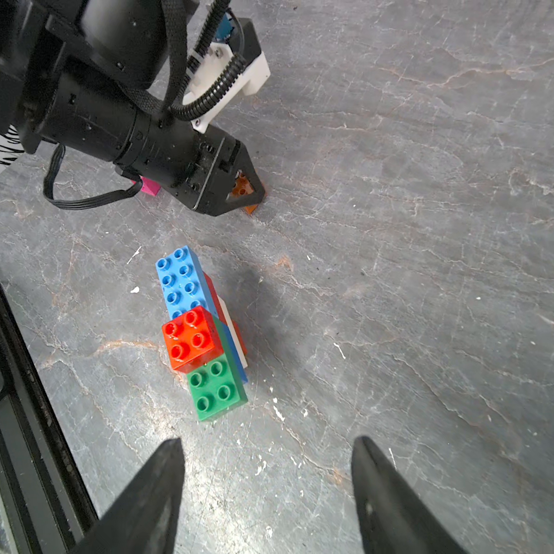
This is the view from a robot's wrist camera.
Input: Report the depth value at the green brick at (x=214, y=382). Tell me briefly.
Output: The green brick at (x=214, y=382) sits about 0.213 m away.
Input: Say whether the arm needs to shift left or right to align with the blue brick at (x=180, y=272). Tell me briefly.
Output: It's left for the blue brick at (x=180, y=272).
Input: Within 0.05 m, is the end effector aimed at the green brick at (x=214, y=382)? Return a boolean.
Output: False
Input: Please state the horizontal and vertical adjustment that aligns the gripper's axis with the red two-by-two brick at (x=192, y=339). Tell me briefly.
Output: It's 0.049 m left and 0.038 m down.
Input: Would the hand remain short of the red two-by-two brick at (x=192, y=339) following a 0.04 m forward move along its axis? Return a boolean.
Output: True
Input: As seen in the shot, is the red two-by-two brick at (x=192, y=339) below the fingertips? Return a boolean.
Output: False.
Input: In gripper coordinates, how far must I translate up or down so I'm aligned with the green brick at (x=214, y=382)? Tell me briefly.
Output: Go 0.068 m down.
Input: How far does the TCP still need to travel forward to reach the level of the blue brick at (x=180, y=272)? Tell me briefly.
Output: Roughly 0.162 m ahead of the tips.
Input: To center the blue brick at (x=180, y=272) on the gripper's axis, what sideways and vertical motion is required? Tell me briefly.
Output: You'd move 0.071 m left and 0.021 m down.
